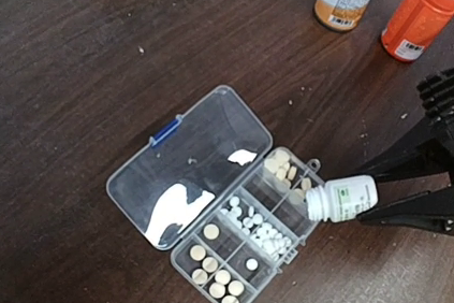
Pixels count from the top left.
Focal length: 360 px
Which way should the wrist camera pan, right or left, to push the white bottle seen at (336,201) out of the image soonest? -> left
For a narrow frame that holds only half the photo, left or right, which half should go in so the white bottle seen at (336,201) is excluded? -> left
